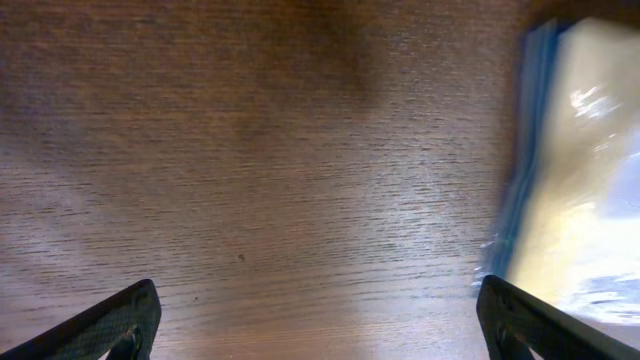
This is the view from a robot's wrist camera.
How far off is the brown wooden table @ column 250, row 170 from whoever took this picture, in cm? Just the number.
12.1
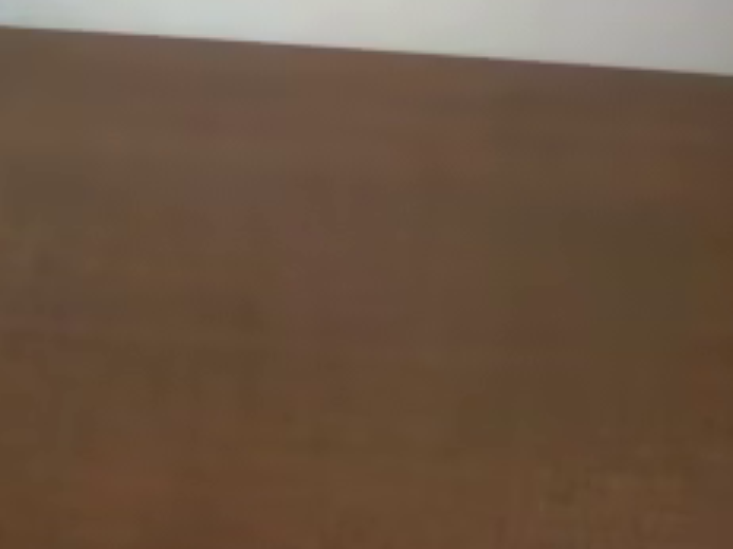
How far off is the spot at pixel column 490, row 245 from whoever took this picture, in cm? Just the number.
45.9
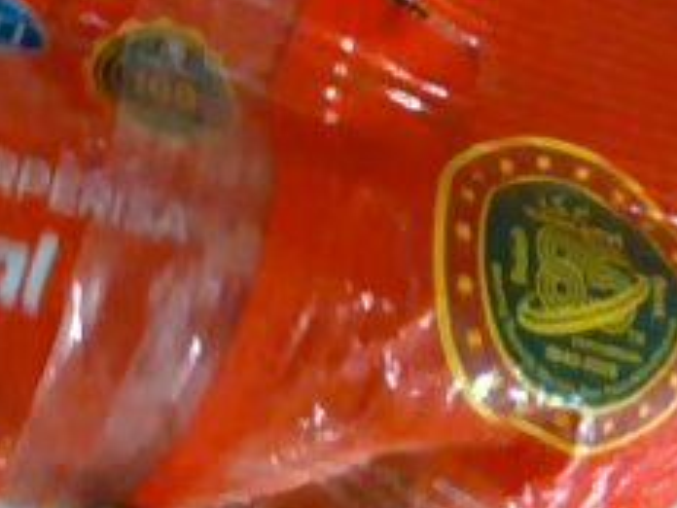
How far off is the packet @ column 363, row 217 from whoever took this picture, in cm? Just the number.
9.0
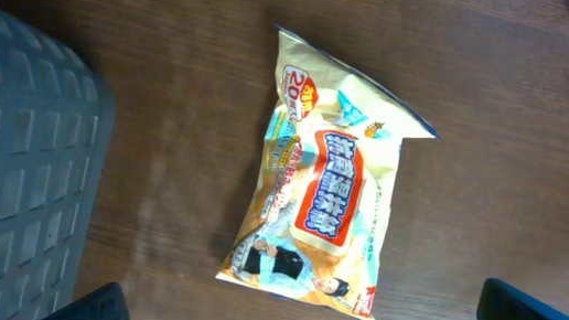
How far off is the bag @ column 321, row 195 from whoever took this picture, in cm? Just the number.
27.3
